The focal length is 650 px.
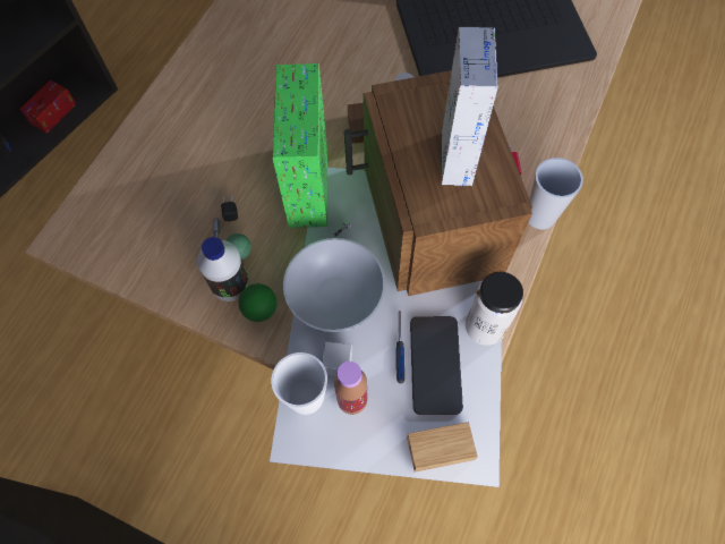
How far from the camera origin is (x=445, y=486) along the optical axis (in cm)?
156.0

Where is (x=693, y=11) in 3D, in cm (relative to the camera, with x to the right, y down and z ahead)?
(111.1, -87.2, 218.6)

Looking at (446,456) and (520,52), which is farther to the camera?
(520,52)

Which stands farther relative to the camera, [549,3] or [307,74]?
[549,3]

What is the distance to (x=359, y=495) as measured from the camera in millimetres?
1554

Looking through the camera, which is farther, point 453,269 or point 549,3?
point 549,3

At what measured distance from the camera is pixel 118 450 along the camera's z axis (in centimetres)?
160.4

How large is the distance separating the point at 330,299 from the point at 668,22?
1.812 meters

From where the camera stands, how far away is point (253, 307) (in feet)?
3.086

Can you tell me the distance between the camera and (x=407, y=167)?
34.17 inches

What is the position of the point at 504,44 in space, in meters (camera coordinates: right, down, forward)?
(0.260, -0.416, 1.193)

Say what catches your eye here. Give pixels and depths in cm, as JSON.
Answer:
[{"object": "phone", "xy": [435, 365], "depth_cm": 94.4}, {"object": "cube", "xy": [335, 356], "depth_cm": 92.0}, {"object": "cup", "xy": [555, 183], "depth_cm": 101.0}, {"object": "box", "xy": [468, 103], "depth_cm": 70.6}]

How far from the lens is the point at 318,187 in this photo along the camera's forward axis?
94.3cm

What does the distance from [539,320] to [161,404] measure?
1006 millimetres

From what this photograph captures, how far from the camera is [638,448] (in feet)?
5.225

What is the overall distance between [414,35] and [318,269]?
1.648 ft

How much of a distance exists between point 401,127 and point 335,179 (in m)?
0.221

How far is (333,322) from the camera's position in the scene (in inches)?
38.26
